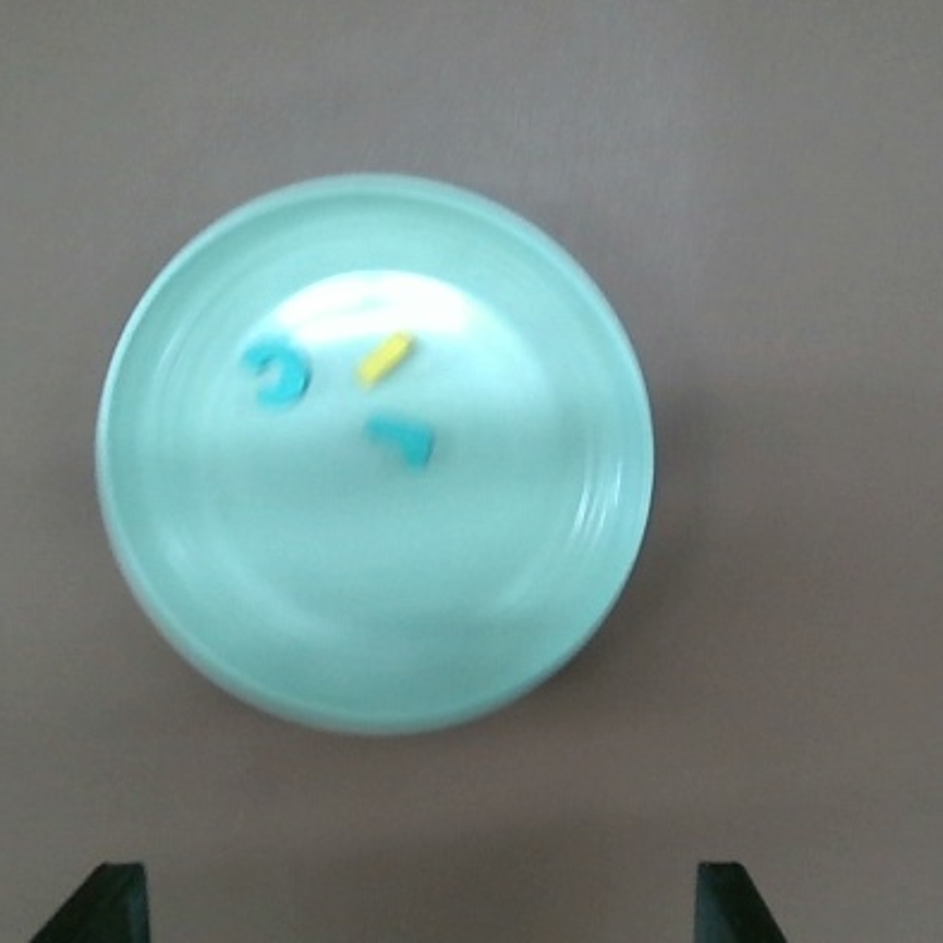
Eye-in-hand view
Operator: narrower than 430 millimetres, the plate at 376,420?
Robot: Yep
